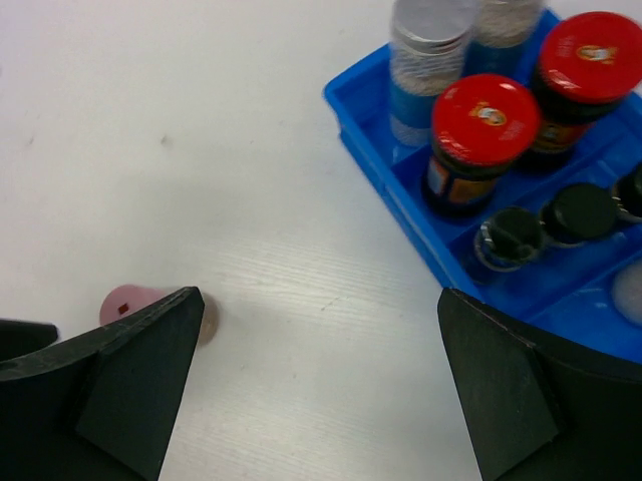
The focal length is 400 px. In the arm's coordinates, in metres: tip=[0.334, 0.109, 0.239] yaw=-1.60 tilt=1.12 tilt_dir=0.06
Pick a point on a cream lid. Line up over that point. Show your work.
Cream lid: pixel (630, 296)
Spot straight below the gripper: (364, 323)
Gap right in the image ~ 0.215 m
Gap up in the image ~ 0.017 m
Image right, in the arm's axes = (cos(yaw), sin(yaw)) = (cos(-1.60), sin(-1.60)) = (-0.029, -1.000)
Image up, in the arm's axes = (-sin(yaw), cos(yaw)) = (1.000, -0.029)
Move = gap right * image right + gap up * image up = 0.215 * (-0.029, -1.000) + 0.017 * (1.000, -0.029) = (0.011, -0.215) m
Target = tip + move = (0.334, 0.109) + (0.011, -0.215) = (0.345, -0.106) m
Length of the move = sqrt(0.011**2 + (-0.215)**2) = 0.215 m
Already lined up (within 0.02 m)? 0.215 >= 0.02, so no
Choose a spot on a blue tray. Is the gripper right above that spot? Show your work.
Blue tray: pixel (373, 165)
Spot straight below the gripper: (364, 323)
Gap right in the image ~ 0.017 m
Gap up in the image ~ 0.122 m
Image right, in the arm's axes = (cos(yaw), sin(yaw)) = (cos(-1.60), sin(-1.60)) = (-0.029, -1.000)
Image up, in the arm's axes = (-sin(yaw), cos(yaw)) = (1.000, -0.029)
Move = gap right * image right + gap up * image up = 0.017 * (-0.029, -1.000) + 0.122 * (1.000, -0.029) = (0.122, -0.021) m
Target = tip + move = (0.334, 0.109) + (0.122, -0.021) = (0.456, 0.088) m
Length of the move = sqrt(0.122**2 + (-0.021)**2) = 0.124 m
Lined up (within 0.02 m)? 0.124 >= 0.02, so no
